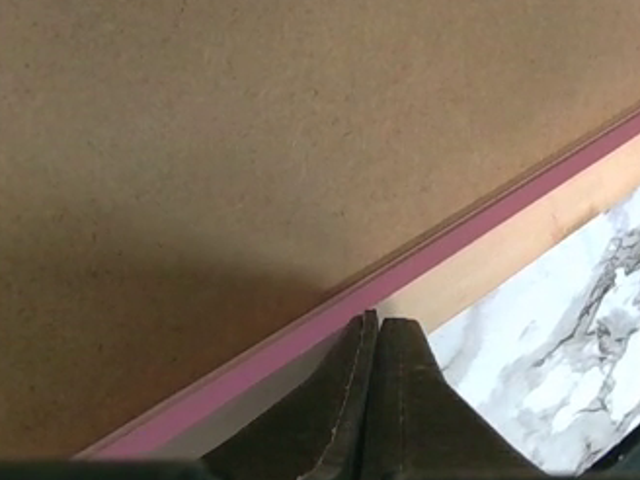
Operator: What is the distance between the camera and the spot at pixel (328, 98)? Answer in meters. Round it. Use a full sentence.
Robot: The distance between the lens and the spot at pixel (328, 98) is 0.14 meters.
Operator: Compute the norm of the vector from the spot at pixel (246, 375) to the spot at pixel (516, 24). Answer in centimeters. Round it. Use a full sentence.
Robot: Between the spot at pixel (246, 375) and the spot at pixel (516, 24), the distance is 9 centimeters.
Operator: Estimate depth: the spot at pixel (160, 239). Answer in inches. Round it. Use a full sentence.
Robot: The distance from the camera to the spot at pixel (160, 239) is 5 inches.
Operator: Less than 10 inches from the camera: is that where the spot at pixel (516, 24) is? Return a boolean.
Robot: true
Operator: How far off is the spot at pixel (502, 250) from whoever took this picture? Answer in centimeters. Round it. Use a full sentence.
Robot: The camera is separated from the spot at pixel (502, 250) by 17 centimeters.
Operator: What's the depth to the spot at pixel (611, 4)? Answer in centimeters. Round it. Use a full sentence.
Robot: The z-distance from the camera to the spot at pixel (611, 4) is 18 centimeters.
